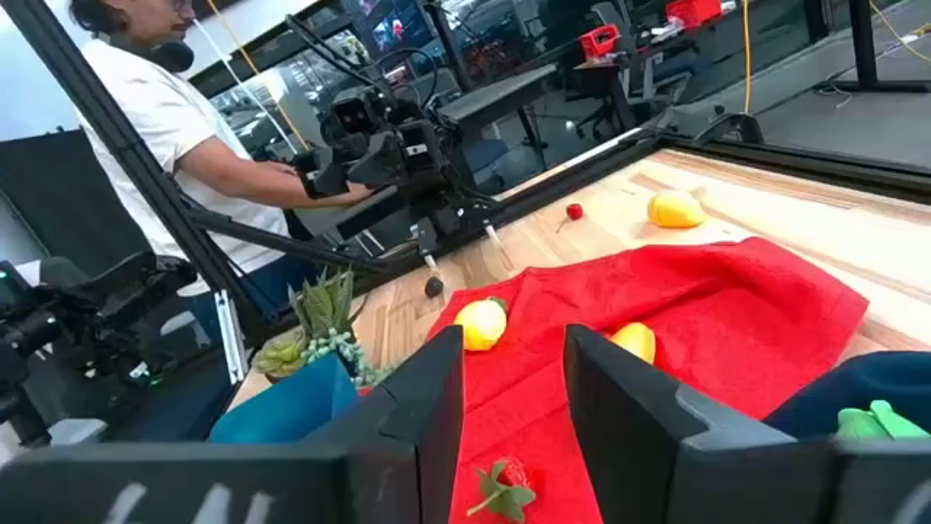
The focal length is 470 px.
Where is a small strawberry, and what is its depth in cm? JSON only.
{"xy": [505, 486], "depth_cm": 28.1}
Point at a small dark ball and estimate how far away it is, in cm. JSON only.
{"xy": [434, 284], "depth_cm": 64.5}
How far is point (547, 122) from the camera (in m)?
3.987
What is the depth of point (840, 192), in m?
0.439
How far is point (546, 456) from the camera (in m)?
0.321
